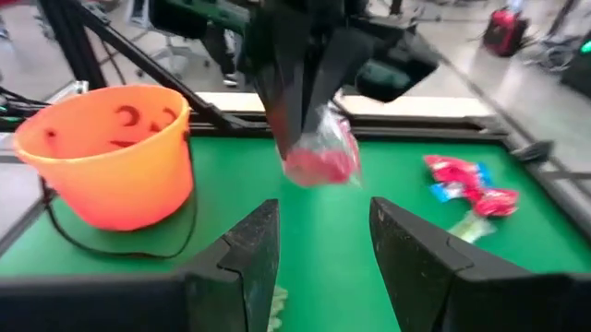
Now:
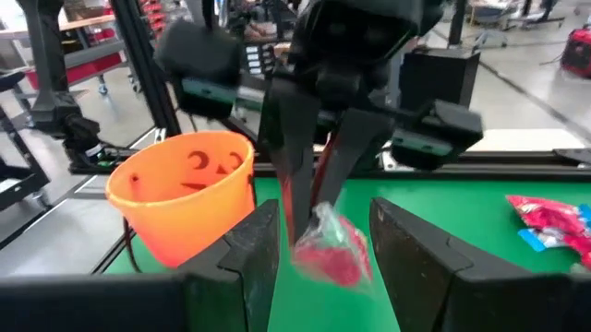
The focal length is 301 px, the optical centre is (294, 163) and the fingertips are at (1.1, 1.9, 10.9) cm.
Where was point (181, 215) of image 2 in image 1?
[108, 171]
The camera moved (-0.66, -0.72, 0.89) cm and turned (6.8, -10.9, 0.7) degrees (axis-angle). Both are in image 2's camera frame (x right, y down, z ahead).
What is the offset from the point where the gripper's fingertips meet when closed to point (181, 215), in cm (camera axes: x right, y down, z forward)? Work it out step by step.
Same point in image 1: (108, 171)
Lens distortion: small
Corrected for the turn = (108, 171) rotated by (-6.8, 10.9, -0.7) degrees = (179, 207)
Parallax in y = 207 − 215 = -8 px, too small to triangulate
Depth by eye ≈ 31.8 cm
Right of the camera = (x − centre x) × depth / focal length = (181 − 294) × 31.8 / 301 = -11.9 cm
Down from the camera = (y − centre y) × depth / focal length = (215 − 163) × 31.8 / 301 = 5.5 cm
From the fingertips = (right, down, depth) − fingertips = (-11.9, 5.5, 31.8) − (1.1, 1.9, 10.9) = (-13.0, 3.6, 20.9) cm
Would closing now pinch that exact spot? no
